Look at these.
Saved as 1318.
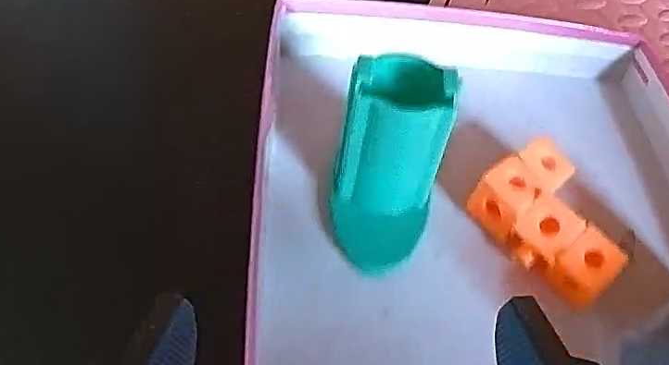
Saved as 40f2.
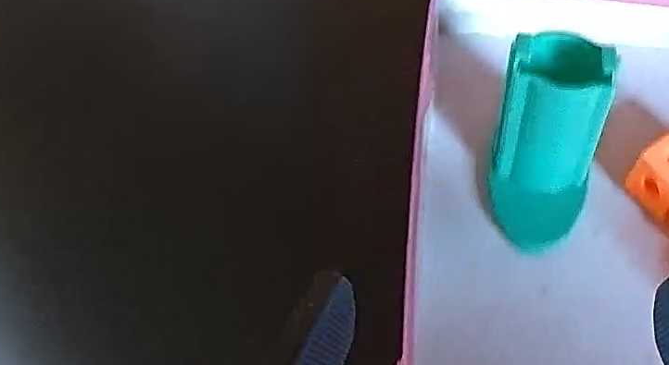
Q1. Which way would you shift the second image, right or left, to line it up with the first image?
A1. Left

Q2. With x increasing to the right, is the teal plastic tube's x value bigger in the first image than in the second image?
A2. No

